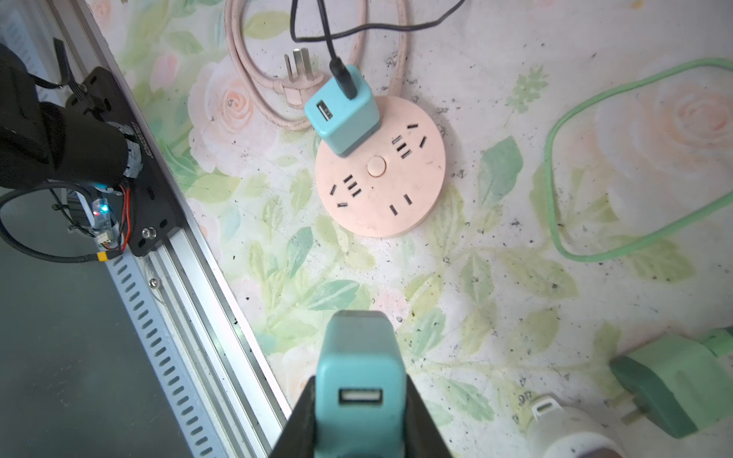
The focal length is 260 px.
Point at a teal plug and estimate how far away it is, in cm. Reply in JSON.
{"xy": [360, 376], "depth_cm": 7.1}
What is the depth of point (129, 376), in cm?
29.1
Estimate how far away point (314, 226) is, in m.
0.237
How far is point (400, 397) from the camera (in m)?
0.072
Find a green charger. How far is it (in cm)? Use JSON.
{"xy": [662, 379], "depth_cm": 15.8}
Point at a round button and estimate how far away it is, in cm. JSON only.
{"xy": [375, 166], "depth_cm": 19.4}
